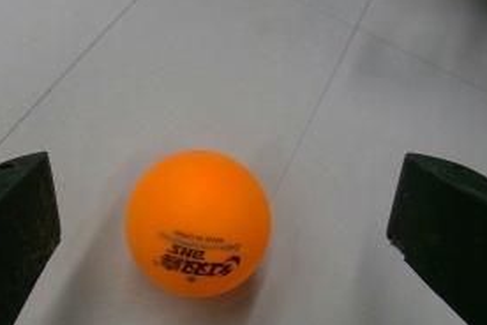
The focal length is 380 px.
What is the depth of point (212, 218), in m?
0.090
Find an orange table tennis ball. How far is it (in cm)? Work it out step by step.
Position in the image: (198, 209)
Edge pixels: (126, 223), (270, 223)
Size in the image = 270 − 126 = 144 px
Real size ≈ 3.7 cm
Depth = focal length × real size / size in the image = 380 × 3.7 / 144 = 9.8 cm
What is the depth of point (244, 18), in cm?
17.4
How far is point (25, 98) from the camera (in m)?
0.141
